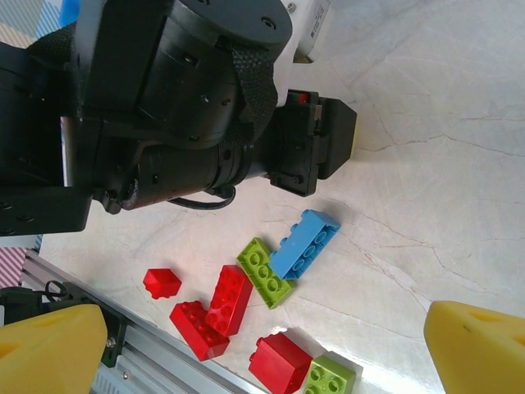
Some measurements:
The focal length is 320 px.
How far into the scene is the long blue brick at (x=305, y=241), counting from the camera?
0.267 metres
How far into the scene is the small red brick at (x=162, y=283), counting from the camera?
0.370 metres
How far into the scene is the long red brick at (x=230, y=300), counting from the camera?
0.315 metres
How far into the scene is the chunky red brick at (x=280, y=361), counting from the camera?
0.262 metres
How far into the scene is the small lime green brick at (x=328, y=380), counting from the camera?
0.246 metres
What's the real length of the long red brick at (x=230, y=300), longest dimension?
0.066 metres
